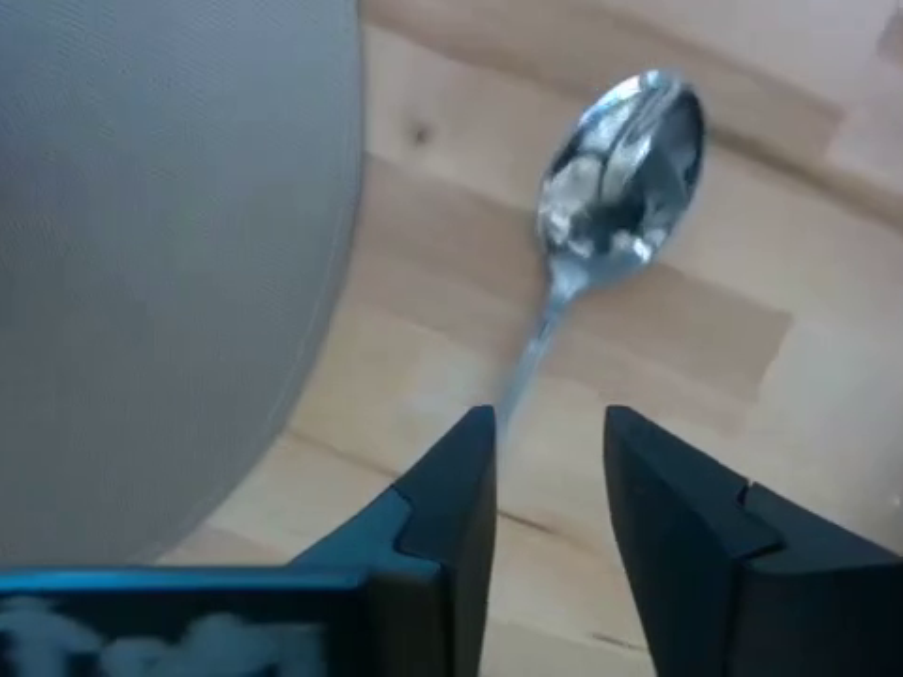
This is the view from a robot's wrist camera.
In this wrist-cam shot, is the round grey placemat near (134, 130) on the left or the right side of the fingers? left
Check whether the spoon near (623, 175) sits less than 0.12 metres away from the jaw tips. yes
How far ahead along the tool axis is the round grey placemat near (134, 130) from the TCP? about 8.5 centimetres
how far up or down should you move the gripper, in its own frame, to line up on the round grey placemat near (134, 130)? up 4.9 centimetres
